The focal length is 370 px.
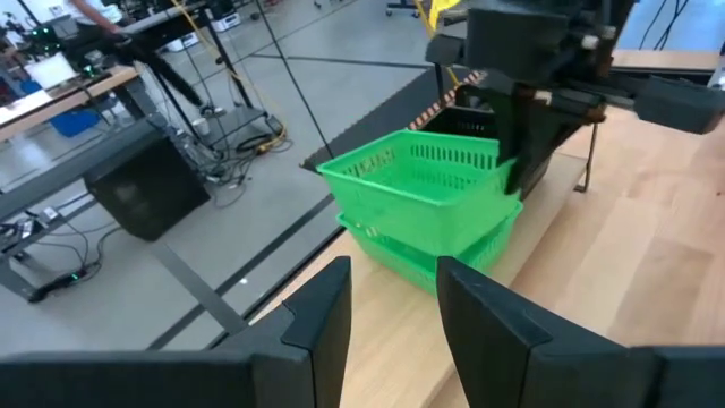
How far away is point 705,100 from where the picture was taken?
182 millimetres

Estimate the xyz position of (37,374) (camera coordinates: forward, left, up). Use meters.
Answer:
(0.036, 0.032, -0.016)

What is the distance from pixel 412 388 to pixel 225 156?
290.7 cm

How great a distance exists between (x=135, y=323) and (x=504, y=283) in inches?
79.16

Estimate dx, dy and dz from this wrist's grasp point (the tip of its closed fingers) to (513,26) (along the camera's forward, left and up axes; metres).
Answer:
(0.083, -0.068, 0.115)

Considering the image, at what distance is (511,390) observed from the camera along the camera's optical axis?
0.067 metres

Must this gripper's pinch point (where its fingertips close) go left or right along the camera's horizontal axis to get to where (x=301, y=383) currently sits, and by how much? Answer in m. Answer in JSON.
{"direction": "left", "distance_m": 0.019}

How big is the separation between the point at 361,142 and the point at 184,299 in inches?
59.13

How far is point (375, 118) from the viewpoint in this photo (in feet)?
9.363

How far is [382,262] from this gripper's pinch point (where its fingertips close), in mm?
289

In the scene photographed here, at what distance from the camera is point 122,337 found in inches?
69.29

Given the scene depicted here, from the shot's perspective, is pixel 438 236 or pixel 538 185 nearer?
pixel 438 236

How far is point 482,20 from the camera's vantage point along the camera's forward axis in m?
0.202

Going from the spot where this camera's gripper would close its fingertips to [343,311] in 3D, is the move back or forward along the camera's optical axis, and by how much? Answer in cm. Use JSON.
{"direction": "back", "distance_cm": 2.6}

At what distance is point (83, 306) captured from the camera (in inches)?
79.16

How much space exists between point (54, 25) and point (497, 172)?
2.796 metres

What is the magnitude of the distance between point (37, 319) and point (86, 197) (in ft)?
2.643

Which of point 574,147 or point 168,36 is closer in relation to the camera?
point 574,147

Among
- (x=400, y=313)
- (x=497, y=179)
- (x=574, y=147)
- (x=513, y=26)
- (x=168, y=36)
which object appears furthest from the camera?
(x=168, y=36)

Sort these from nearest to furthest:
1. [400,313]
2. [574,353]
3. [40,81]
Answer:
[574,353], [400,313], [40,81]

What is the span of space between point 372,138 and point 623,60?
201.5 centimetres

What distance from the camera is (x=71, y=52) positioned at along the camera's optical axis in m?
2.119

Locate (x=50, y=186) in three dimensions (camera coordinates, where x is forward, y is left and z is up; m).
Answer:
(2.094, 1.819, 0.122)

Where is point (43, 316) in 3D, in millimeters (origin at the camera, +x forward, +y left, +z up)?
(2036, 1806, -613)

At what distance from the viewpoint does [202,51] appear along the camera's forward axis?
3784mm

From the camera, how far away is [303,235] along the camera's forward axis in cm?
199.9

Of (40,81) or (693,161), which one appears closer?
(693,161)
